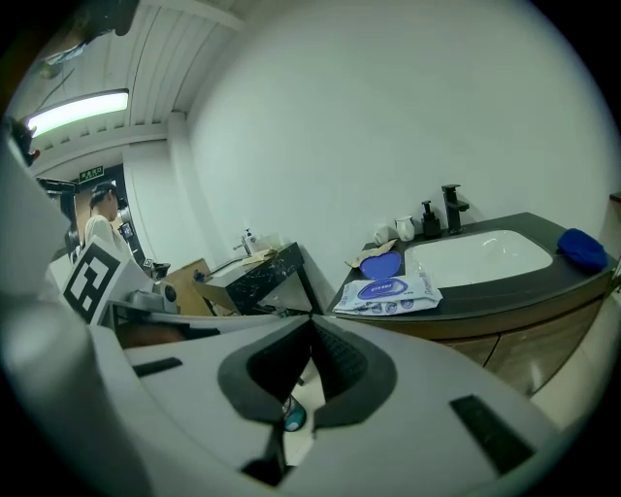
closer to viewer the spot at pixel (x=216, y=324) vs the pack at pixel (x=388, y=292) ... The spot at pixel (x=216, y=324).
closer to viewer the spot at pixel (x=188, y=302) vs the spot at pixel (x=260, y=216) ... The spot at pixel (x=260, y=216).
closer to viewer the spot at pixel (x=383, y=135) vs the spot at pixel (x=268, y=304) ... The spot at pixel (x=383, y=135).
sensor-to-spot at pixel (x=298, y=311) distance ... 101 centimetres.
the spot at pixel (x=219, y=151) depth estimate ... 101 centimetres.
